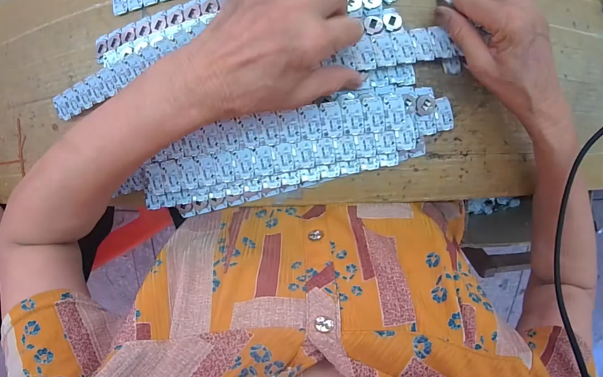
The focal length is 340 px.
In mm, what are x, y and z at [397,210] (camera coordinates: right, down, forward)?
(88, 21, 307)

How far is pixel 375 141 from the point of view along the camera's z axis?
28.7 centimetres

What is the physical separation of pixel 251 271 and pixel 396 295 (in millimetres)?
108

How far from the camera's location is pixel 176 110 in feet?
0.668

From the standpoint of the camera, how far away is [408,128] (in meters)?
0.283

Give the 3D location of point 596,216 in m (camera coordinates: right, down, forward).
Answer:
(1.274, 0.131, 1.057)

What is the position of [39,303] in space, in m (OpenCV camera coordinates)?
(-0.193, 0.089, 0.189)

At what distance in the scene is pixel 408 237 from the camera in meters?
0.280

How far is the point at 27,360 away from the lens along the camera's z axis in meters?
0.157

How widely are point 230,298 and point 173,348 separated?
5.5cm

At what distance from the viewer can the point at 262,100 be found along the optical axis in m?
0.214

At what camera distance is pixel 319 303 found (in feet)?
0.748

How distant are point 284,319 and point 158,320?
9.1 centimetres

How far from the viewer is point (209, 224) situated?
0.325 meters

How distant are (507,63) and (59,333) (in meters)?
0.378

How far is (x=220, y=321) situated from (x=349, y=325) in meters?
0.087

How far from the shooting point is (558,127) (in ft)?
0.703
